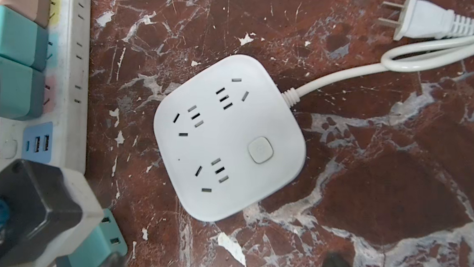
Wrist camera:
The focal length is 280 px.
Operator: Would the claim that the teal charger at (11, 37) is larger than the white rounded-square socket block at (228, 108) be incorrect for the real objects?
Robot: Yes
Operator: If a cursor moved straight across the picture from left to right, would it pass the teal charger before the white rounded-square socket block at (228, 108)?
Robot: Yes
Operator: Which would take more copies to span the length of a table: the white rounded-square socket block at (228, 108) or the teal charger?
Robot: The teal charger
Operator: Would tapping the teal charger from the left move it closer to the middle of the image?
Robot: Yes
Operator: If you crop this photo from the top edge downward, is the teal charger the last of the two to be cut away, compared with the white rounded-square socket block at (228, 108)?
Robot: No
